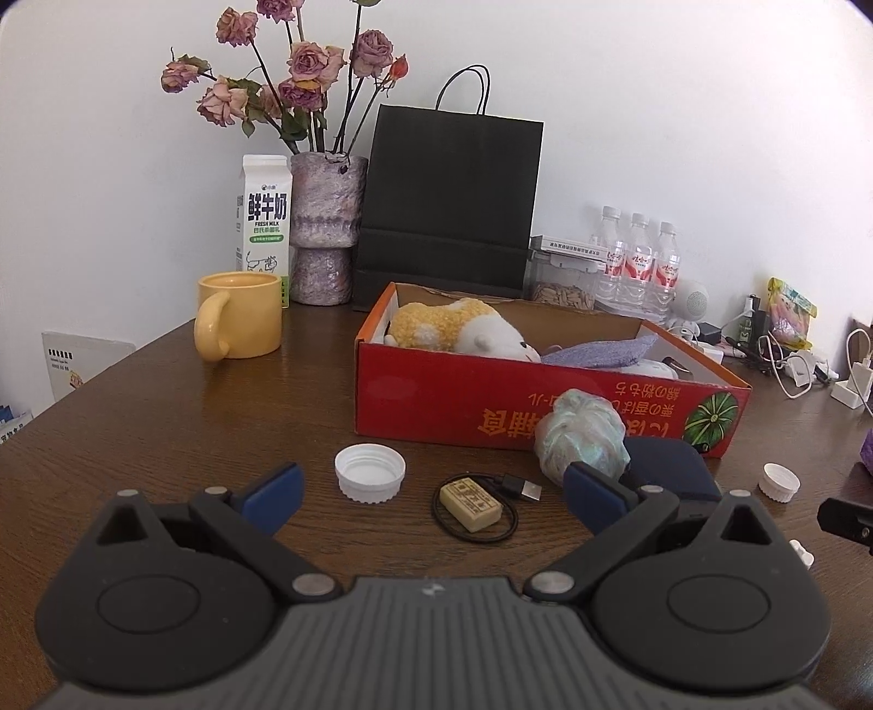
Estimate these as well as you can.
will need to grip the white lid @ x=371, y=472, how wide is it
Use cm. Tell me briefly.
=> The white lid @ x=371, y=472 is roughly 3.9 cm across.
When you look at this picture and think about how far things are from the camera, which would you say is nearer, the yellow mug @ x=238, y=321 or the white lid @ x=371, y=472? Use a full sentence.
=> Comparing the yellow mug @ x=238, y=321 and the white lid @ x=371, y=472, the smaller distance from the camera belongs to the white lid.
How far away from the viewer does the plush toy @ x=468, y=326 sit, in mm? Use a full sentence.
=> The plush toy @ x=468, y=326 lies at roughly 334 mm from the camera.
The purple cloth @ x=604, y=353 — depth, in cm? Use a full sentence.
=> The distance from the camera to the purple cloth @ x=604, y=353 is 28.2 cm.
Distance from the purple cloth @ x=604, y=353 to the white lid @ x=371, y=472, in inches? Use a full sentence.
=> A straight line from the white lid @ x=371, y=472 to the purple cloth @ x=604, y=353 would be 7.3 in long.
